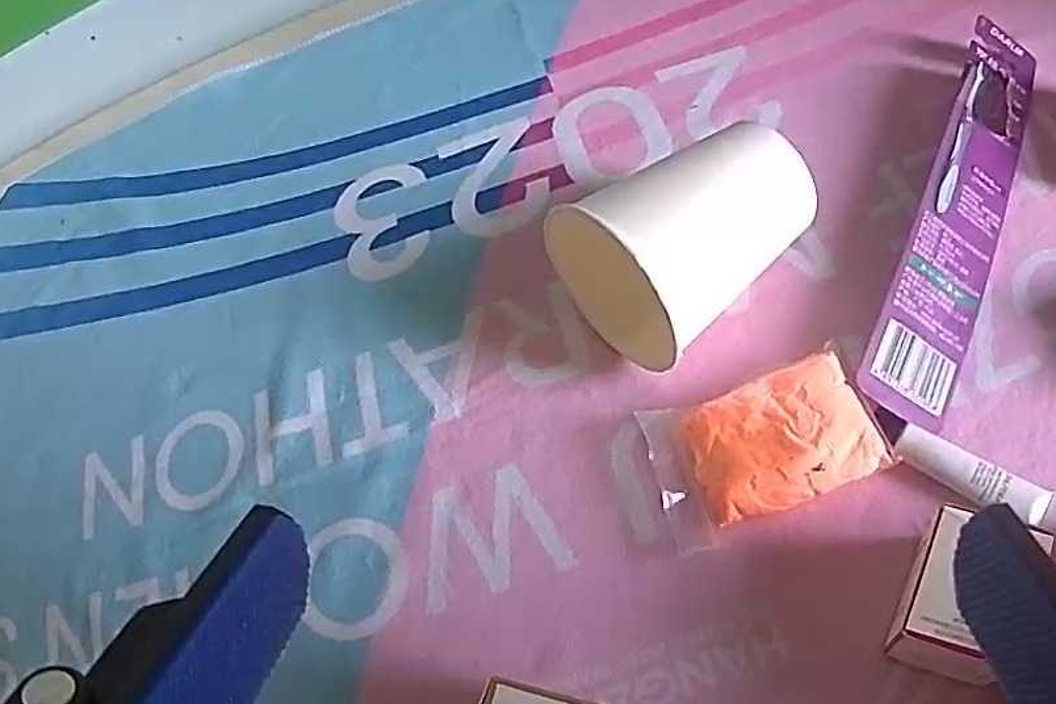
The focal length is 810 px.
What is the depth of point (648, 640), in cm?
25.6
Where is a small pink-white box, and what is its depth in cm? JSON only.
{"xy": [934, 598], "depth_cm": 21.3}
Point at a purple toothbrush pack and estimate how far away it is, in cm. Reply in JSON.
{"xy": [959, 220], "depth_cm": 31.8}
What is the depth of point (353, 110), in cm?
42.9
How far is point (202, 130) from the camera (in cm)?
44.5
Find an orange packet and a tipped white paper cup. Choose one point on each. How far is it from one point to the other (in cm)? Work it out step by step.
Orange packet: pixel (767, 449), depth ≈ 27.0 cm
Tipped white paper cup: pixel (681, 238), depth ≈ 27.4 cm
Gap in the image plane ≈ 7.7 cm
Depth gap = 27.4 − 27.0 = 0.4 cm
Total distance = √(gap in the image plane² + depth gap²) = √(7.7² + 0.4²) = 7.7 cm
